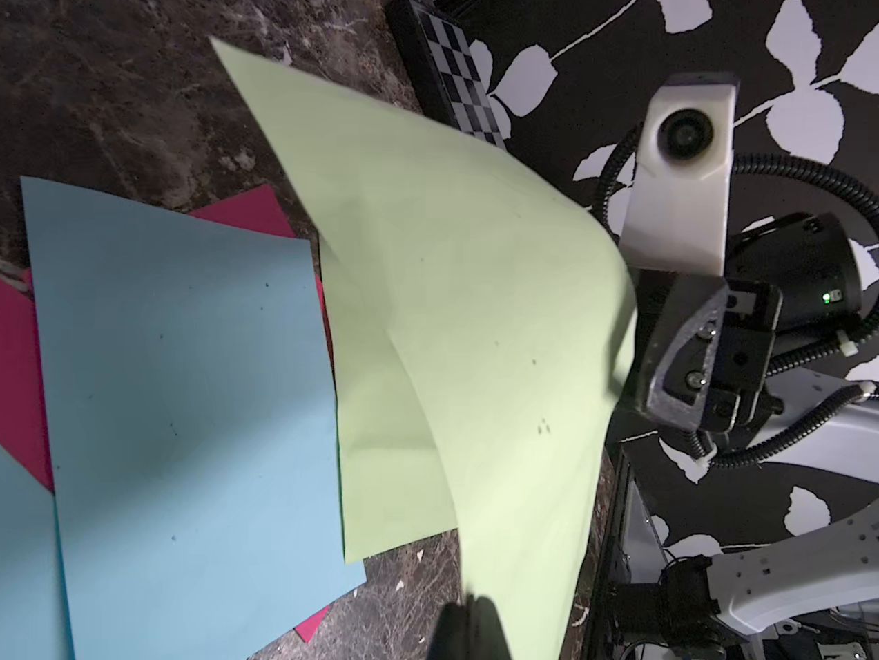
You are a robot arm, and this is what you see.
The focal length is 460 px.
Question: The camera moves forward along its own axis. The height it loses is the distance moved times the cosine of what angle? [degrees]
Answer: 58

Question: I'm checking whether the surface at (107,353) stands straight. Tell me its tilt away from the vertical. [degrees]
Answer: 85

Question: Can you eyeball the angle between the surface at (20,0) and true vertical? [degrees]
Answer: 90

